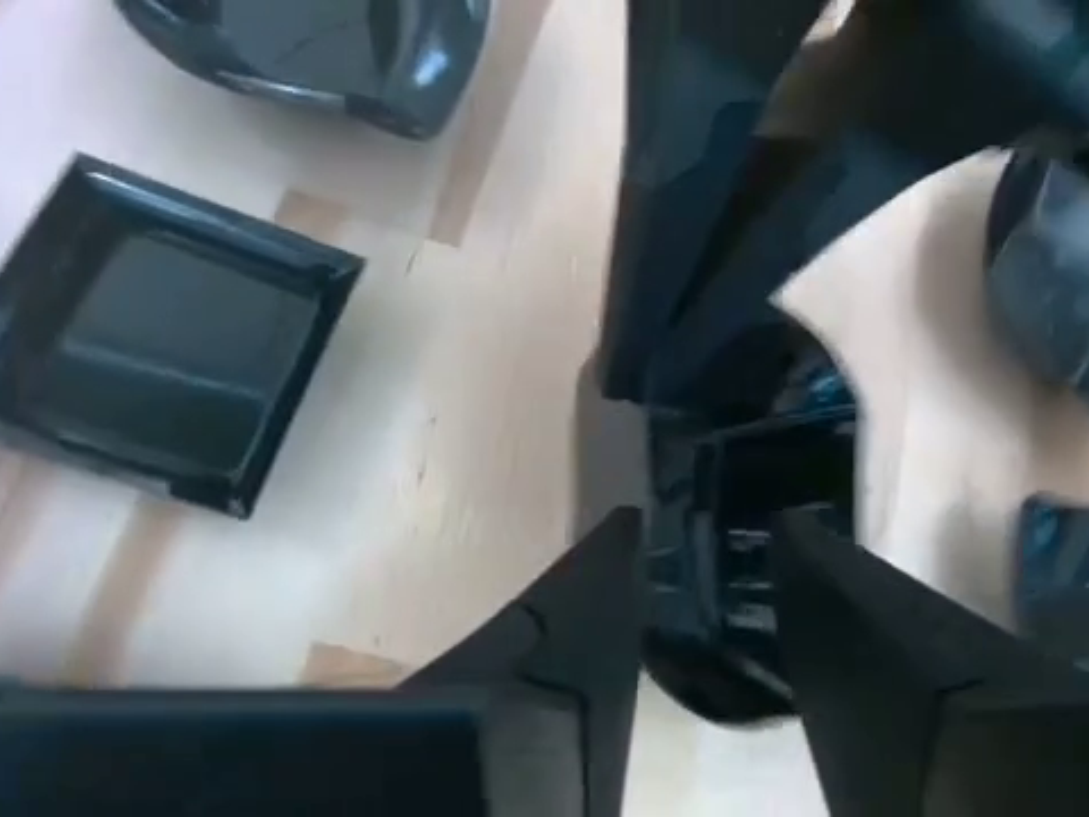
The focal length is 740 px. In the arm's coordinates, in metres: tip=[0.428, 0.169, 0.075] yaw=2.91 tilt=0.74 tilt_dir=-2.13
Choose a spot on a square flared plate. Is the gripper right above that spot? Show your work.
Square flared plate: at (130, 359)
Where the gripper would land: (675, 551)
Error right in the image: about -0.106 m
Error up in the image: about 0.044 m
Image right, in the arm's axes = (cos(yaw), sin(yaw)) = (cos(2.91), sin(2.91)) = (-0.973, 0.230)
Image up, in the arm's axes = (-sin(yaw), cos(yaw)) = (-0.230, -0.973)
Move = error right * image right + error up * image up = -0.106 * (-0.973, 0.230) + 0.044 * (-0.230, -0.973) = (0.093, -0.067) m
Target = tip + move = (0.428, 0.169) + (0.093, -0.067) = (0.521, 0.102) m
Length of the move = sqrt(0.093^2 + (-0.067)^2) = 0.115 m
Lined up (within 0.02 m)? 0.115 >= 0.02, so no
